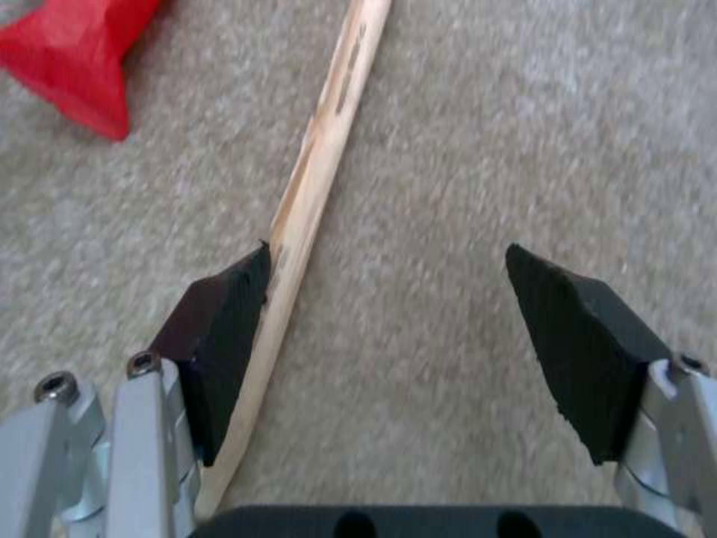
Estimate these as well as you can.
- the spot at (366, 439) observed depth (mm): 118
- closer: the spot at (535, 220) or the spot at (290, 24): spot at (535, 220)
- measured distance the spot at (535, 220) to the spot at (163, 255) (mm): 142
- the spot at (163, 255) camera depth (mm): 139
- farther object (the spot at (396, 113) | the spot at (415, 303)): spot at (396, 113)
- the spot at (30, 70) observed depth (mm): 137
